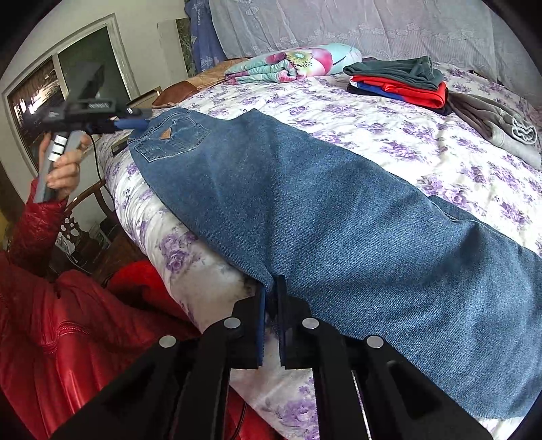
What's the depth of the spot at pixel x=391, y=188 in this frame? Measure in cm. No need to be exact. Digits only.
12
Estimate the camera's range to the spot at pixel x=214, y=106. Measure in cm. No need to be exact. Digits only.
49
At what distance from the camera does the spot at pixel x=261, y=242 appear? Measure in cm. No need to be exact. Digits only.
13
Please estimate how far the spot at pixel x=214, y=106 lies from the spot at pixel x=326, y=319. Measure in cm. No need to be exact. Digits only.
58
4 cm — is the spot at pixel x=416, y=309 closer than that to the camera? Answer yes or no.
no
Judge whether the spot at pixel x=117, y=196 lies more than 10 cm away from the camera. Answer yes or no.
yes
